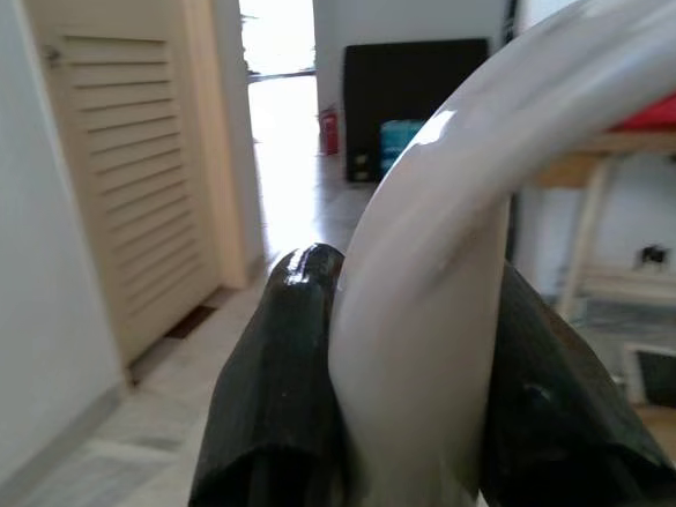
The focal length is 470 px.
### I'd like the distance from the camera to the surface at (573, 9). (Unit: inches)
2.8

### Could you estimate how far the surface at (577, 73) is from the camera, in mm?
65

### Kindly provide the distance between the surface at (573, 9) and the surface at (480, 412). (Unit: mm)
60

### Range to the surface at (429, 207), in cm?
7.2

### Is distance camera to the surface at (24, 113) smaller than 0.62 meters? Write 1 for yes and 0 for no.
0

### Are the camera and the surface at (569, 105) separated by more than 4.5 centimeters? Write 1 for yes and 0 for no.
1

